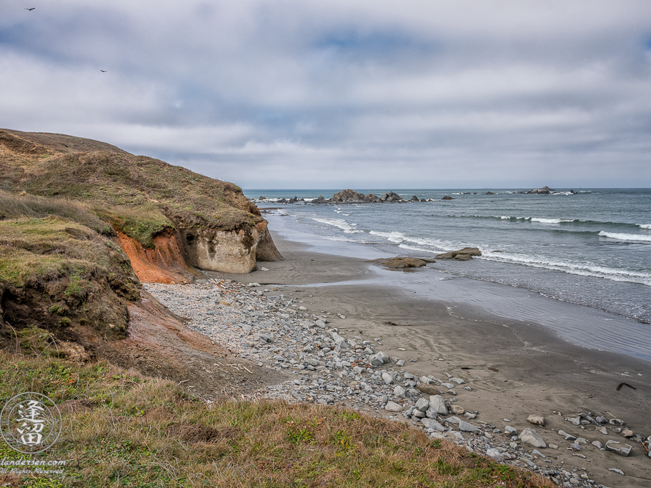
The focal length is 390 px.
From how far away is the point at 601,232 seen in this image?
3534cm

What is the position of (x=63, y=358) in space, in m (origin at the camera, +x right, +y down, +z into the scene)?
(-3.57, 1.57, 5.45)

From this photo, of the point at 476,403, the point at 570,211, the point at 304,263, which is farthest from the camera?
the point at 570,211

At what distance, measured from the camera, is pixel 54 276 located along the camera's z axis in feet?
20.9

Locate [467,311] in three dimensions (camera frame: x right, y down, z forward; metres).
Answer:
(5.02, 2.37, 13.44)

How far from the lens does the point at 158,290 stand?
11.9 m

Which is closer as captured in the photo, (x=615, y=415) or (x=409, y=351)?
(x=615, y=415)

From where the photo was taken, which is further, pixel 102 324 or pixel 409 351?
pixel 409 351

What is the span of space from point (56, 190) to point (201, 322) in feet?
38.2

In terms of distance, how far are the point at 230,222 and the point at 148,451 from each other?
14.1 m

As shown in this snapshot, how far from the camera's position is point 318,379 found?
777cm

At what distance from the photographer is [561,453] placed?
19.1 feet

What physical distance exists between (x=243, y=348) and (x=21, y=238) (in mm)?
4747

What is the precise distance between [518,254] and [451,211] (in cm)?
4472

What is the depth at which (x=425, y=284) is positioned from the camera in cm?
1759

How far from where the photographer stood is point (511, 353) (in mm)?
9817

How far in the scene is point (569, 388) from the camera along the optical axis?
7950 millimetres

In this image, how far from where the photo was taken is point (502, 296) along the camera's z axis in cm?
1550

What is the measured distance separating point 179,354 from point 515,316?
10.8 metres

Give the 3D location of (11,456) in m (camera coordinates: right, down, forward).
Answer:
(-2.85, 1.93, 3.64)

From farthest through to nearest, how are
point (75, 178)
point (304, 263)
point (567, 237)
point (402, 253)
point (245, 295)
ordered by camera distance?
1. point (567, 237)
2. point (402, 253)
3. point (304, 263)
4. point (75, 178)
5. point (245, 295)

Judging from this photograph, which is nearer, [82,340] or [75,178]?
[82,340]

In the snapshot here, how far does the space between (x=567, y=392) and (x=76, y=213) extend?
13772 millimetres
